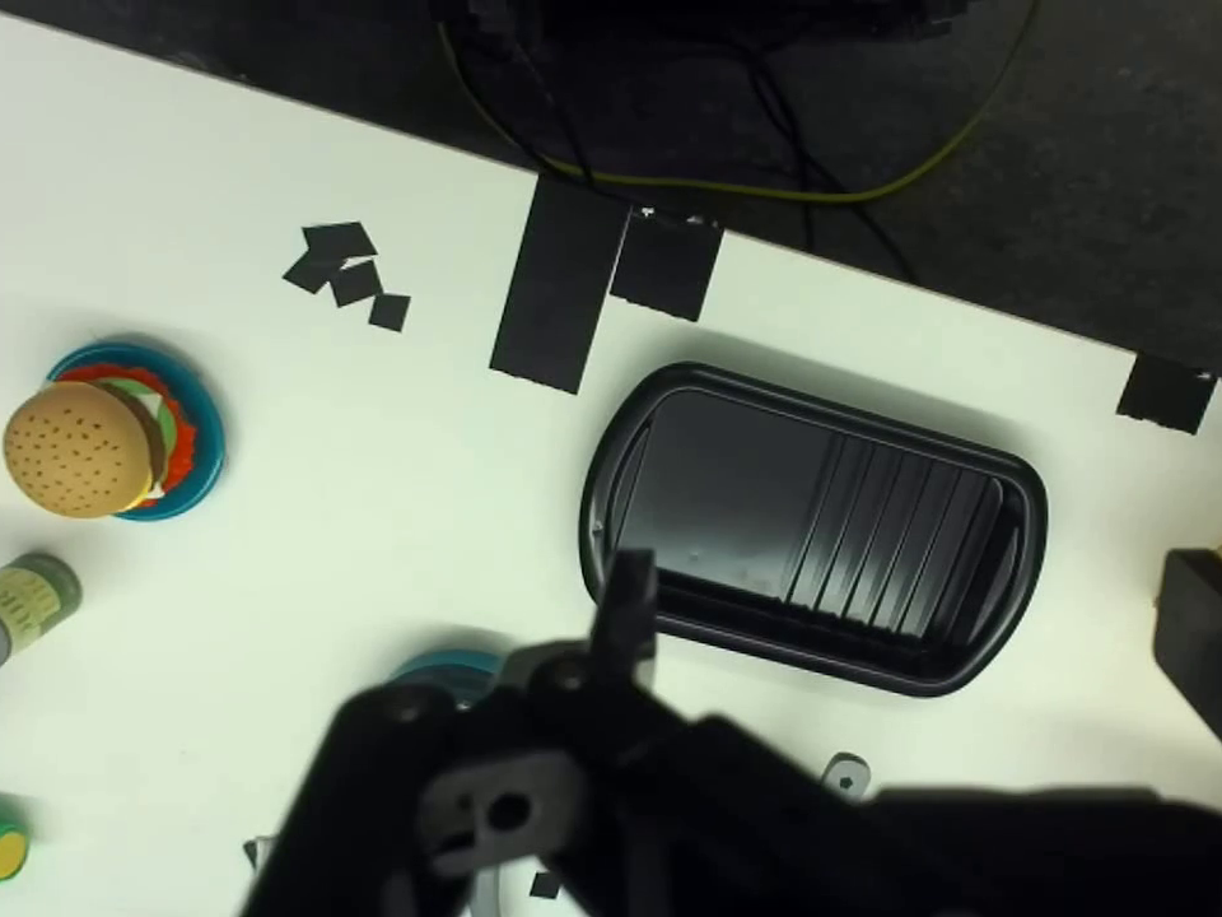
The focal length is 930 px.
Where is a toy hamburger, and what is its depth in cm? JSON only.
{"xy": [77, 450], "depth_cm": 44.7}
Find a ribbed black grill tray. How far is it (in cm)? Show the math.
Location: (730, 485)
Opposite edges: (587, 470), (1029, 598)
Size in the image = sqrt((1029 - 587)^2 + (598 - 470)^2) = 460 px
Actual size ≈ 25.7 cm
Distance = focal length * actual size / size in the image = 930 * 25.7 / 460 = 52.0 cm
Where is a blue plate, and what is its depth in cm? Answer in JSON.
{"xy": [210, 438], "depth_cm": 50.3}
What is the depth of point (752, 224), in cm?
127.2
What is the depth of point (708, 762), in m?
0.092
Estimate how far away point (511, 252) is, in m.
0.493
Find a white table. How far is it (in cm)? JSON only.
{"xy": [411, 434], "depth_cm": 51.8}
